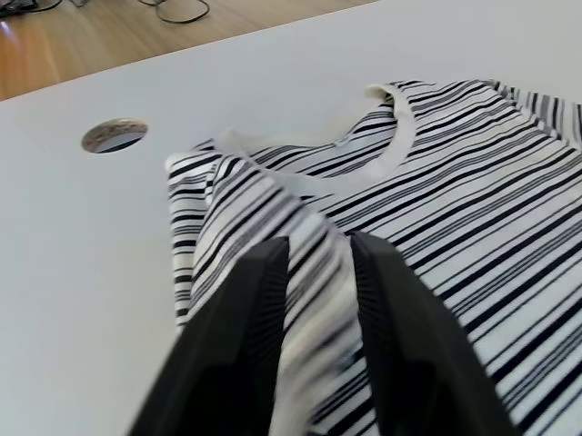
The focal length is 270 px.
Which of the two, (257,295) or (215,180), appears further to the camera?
(215,180)

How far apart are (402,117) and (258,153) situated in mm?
127

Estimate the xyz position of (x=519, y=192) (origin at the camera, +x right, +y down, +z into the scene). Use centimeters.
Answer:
(15.0, -2.8, 19.0)

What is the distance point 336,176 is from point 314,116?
84mm

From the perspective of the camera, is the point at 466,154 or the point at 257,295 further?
the point at 466,154

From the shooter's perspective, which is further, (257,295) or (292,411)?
(292,411)

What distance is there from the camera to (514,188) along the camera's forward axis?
0.630ft

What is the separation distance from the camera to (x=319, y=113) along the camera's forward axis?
25.3cm

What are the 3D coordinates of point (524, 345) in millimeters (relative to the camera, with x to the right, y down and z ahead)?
(113, 58, 140)

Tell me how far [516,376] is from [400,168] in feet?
0.465

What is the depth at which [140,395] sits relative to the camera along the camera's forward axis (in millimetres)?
126

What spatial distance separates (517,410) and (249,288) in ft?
0.468

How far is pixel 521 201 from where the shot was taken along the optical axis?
0.186 metres

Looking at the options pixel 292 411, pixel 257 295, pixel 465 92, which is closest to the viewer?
pixel 257 295

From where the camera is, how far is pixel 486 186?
0.637 feet

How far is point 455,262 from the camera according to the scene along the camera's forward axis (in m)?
0.156

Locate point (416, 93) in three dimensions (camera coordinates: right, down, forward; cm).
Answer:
(10.6, -12.9, 25.6)

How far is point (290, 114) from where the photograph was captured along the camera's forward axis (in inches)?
9.95

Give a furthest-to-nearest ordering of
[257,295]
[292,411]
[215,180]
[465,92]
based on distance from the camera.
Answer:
1. [465,92]
2. [215,180]
3. [292,411]
4. [257,295]

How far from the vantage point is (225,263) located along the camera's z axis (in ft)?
0.454

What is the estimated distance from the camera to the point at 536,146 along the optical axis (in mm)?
206

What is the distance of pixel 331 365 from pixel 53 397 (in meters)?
0.129
